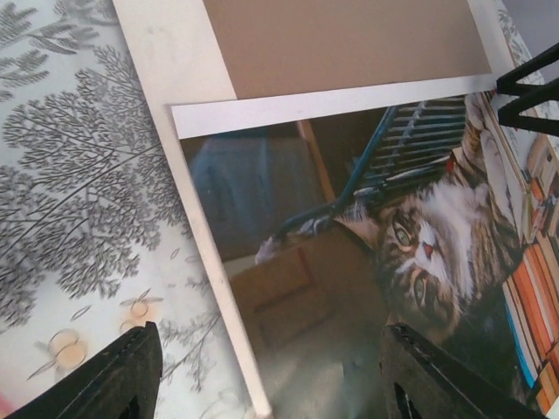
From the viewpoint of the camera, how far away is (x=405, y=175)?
10.82 inches

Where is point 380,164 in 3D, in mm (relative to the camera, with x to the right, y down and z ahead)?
(69, -31, 262)

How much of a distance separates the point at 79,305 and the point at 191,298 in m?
0.047

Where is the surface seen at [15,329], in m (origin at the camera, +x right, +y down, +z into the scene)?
(-0.097, 0.044, 0.133)

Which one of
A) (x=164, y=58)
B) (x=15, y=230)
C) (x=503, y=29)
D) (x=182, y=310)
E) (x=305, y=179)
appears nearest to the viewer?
(x=15, y=230)

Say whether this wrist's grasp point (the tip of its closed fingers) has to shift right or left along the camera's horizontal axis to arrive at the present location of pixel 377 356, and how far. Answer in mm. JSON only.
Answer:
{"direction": "right", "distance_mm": 60}

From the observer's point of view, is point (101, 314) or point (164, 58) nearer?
point (101, 314)

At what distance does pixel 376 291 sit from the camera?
236 millimetres

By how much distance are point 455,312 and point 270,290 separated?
6.08 inches

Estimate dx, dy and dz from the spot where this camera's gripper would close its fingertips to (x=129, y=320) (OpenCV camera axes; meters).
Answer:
(-0.060, 0.012, 0.060)

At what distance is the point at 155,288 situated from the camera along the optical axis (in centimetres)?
16.4

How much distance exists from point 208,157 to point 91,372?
0.453 ft

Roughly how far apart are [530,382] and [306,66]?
301 millimetres

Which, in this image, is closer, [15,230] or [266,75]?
[15,230]

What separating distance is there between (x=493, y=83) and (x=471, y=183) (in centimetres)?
13.3

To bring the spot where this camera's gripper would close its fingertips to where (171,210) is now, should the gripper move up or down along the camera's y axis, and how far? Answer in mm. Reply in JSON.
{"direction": "up", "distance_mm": 34}

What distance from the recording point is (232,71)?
21.2 centimetres

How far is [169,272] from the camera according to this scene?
16.8 cm

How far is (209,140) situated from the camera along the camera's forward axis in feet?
0.637

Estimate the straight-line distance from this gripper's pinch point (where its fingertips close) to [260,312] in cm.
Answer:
9.6

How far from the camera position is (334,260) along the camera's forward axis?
223mm

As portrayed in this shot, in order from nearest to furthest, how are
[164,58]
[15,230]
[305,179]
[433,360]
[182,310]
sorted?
[433,360] < [15,230] < [182,310] < [164,58] < [305,179]

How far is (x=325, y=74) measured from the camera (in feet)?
0.828

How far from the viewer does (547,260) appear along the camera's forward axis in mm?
365

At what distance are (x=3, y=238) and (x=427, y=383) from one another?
14.8 cm

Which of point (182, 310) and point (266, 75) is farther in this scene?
point (266, 75)

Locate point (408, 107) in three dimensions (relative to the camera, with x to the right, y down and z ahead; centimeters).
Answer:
(9.9, -7.9, 29.5)
